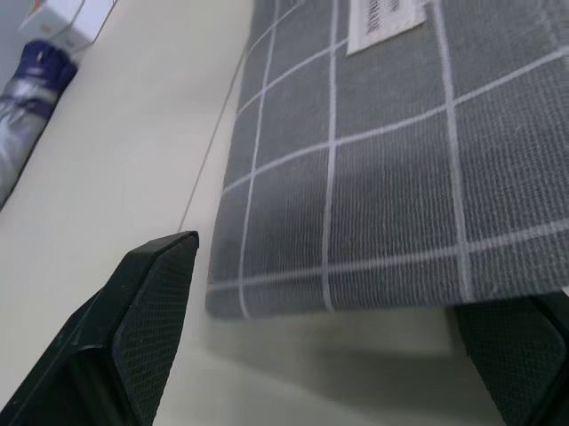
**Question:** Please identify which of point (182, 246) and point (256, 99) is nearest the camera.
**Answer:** Point (182, 246).

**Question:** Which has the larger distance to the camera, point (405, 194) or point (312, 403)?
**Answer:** Point (312, 403).

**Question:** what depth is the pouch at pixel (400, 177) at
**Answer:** About 81 mm.

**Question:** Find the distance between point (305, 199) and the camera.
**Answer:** About 98 mm.

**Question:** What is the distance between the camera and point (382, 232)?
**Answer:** About 79 mm.

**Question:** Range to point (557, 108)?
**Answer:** About 65 mm.

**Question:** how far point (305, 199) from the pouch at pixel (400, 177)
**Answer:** About 28 mm.

